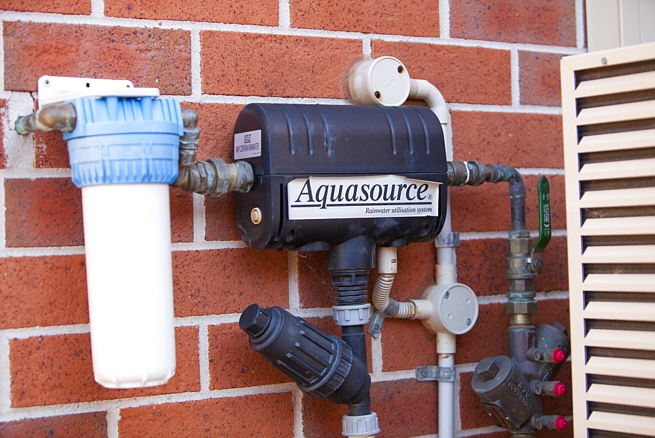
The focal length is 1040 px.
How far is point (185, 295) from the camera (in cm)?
123.6
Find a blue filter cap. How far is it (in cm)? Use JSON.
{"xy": [125, 141], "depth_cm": 105.0}
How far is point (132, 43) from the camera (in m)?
1.214
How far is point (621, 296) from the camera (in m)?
1.142
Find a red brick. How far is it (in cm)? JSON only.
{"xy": [74, 370], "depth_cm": 118.9}
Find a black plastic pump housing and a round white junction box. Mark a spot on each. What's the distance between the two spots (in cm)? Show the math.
Black plastic pump housing: pixel (348, 166), depth ≈ 119.2 cm
Round white junction box: pixel (379, 82), depth ≈ 129.9 cm
Offset across the image ≈ 11.8 cm
Depth offset = 129.9 - 119.2 = 10.7 cm
Total distance = √(offset across the image² + depth offset²) = √(11.8² + 10.7²) = 15.9 cm
